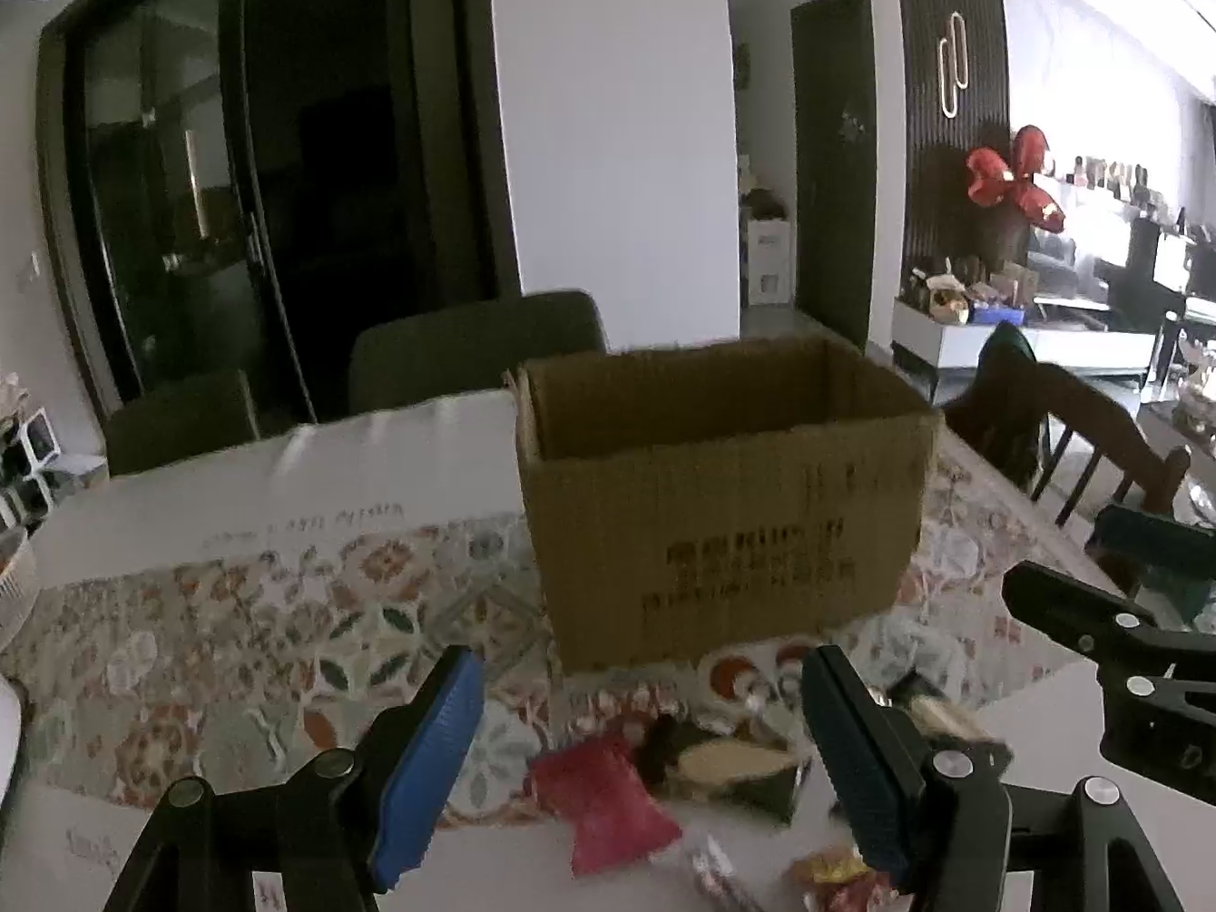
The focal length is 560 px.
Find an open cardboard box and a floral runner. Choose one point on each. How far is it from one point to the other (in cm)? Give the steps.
Open cardboard box: pixel (722, 502), depth ~ 27.2 cm
Floral runner: pixel (269, 638), depth ~ 36.7 cm
Offset across the image ~ 35.5 cm
Depth offset = 36.7 - 27.2 = 9.5 cm
Straight-line distance = sqrt(offset across the image**2 + depth offset**2) = sqrt(35.5**2 + 9.5**2) = 36.7 cm
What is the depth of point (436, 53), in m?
1.026
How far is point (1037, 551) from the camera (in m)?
0.390
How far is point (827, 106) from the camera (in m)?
2.438
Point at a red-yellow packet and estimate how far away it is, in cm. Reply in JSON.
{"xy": [840, 883], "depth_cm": 20.1}
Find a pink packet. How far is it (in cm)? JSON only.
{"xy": [604, 801], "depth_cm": 24.5}
